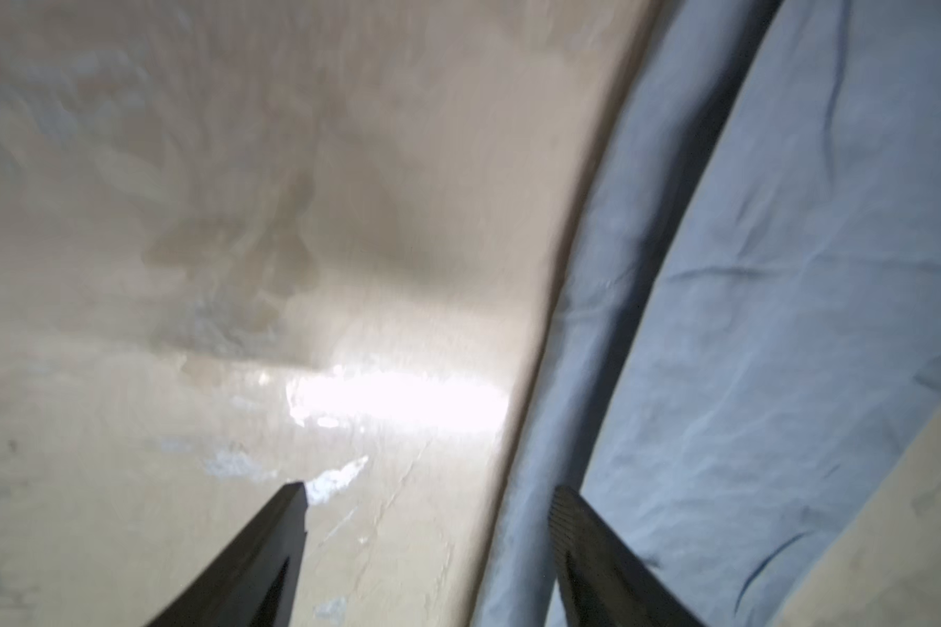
In which direction and by how much should the end effector translate sideways to align with the grey cloth seen at (783, 383)? Answer in m. A rough figure will do.
Right: 0.17 m

Suppose you drive the end effector forward by 0.11 m. Would you still come up short of the grey cloth seen at (783, 383)? Write 1 for yes and 0 for no.
0

